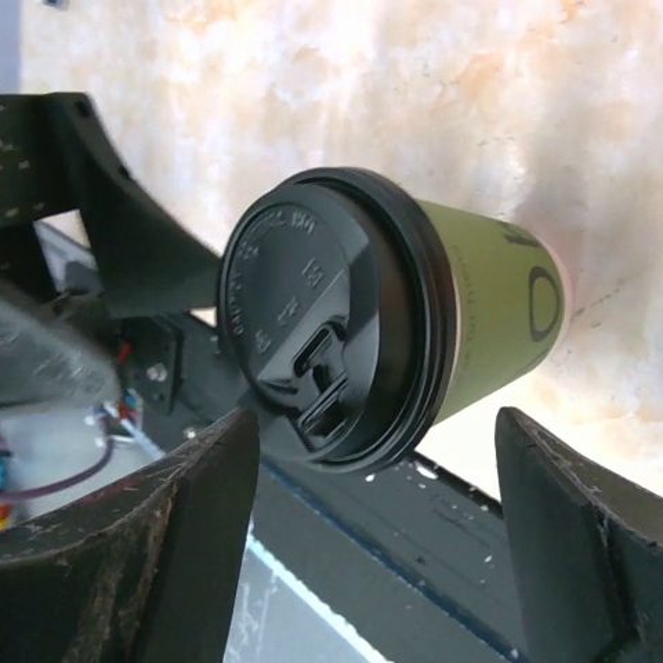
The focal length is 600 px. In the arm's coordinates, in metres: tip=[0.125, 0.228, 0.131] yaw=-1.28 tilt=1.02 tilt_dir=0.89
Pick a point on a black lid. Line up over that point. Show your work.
Black lid: at (337, 328)
Where the gripper would land: (386, 415)
Error right in the image ≈ -0.012 m
Error up in the image ≈ 0.022 m
Image right, in the arm's axes = (cos(yaw), sin(yaw)) = (cos(-1.28), sin(-1.28)) = (0.287, -0.958)
Image up, in the arm's axes = (-sin(yaw), cos(yaw)) = (0.958, 0.287)
Move = error right × image right + error up × image up = -0.012 × (0.287, -0.958) + 0.022 × (0.958, 0.287) = (0.018, 0.018) m
Target = tip + move = (0.125, 0.228) + (0.018, 0.018) = (0.143, 0.246) m
Distance to move = √(0.018² + 0.018²) = 0.025 m
Lined up before moving (within 0.02 m)? 0.025 ≥ 0.02, so no
